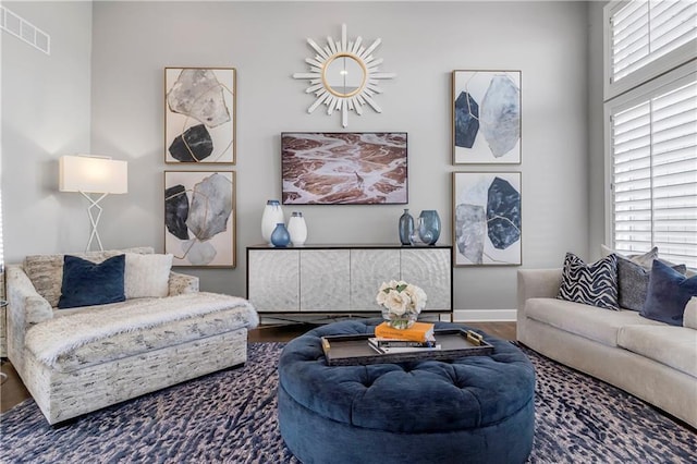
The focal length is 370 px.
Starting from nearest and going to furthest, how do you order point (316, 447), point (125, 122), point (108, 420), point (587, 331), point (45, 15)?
point (316, 447), point (108, 420), point (587, 331), point (45, 15), point (125, 122)

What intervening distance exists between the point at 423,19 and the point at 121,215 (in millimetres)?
3787

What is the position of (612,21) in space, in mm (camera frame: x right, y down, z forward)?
(2562, -2045, 3545)

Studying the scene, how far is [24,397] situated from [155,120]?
8.93ft

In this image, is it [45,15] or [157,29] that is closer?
[45,15]

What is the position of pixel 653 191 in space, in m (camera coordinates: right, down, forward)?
(2.51, -0.34, 3.01)

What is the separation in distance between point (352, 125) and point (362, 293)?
5.77 feet

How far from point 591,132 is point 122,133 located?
16.2ft

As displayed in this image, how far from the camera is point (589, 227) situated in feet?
12.8

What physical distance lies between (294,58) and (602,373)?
3.80 meters

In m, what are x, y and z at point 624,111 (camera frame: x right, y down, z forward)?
(2.55, -1.11, 3.37)

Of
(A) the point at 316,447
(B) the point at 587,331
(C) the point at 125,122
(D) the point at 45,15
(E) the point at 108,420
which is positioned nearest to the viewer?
(A) the point at 316,447

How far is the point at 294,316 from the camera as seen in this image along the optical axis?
12.3ft

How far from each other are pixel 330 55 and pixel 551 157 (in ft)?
8.50

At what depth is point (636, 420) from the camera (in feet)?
6.13

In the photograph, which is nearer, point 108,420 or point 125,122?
point 108,420

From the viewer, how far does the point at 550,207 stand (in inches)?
154

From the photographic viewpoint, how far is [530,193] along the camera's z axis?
12.8 feet

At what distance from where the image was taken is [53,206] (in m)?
3.33

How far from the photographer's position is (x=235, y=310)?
2566 millimetres

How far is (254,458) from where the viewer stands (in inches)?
62.2

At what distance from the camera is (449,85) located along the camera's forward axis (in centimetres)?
388
